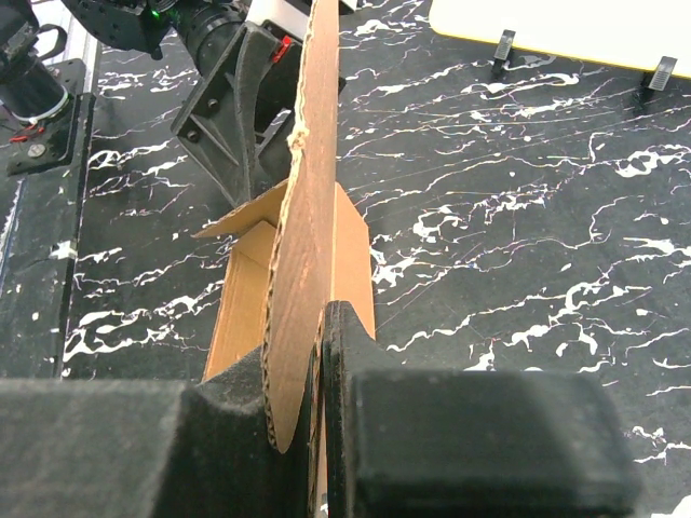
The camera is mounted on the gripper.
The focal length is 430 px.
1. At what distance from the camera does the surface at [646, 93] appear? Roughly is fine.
approx. 42 cm
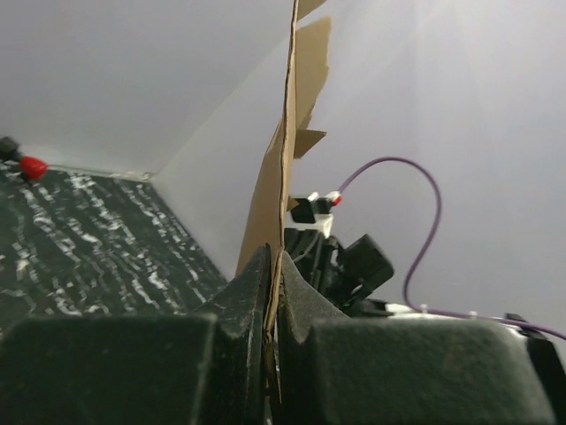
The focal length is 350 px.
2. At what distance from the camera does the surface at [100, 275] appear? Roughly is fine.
approx. 55 cm
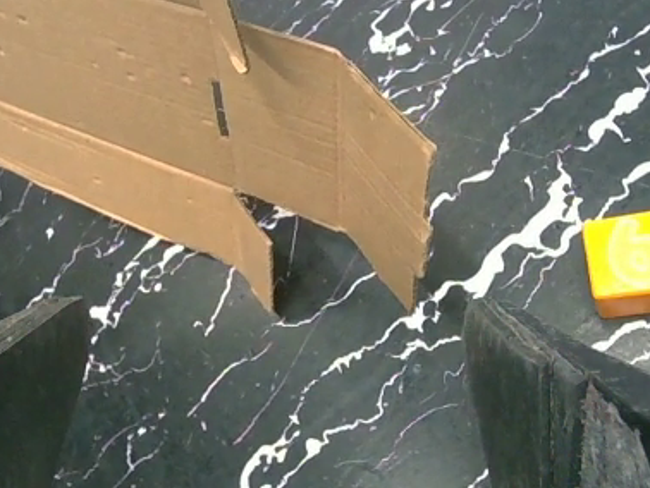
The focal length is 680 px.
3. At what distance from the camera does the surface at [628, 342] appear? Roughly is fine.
approx. 25 cm
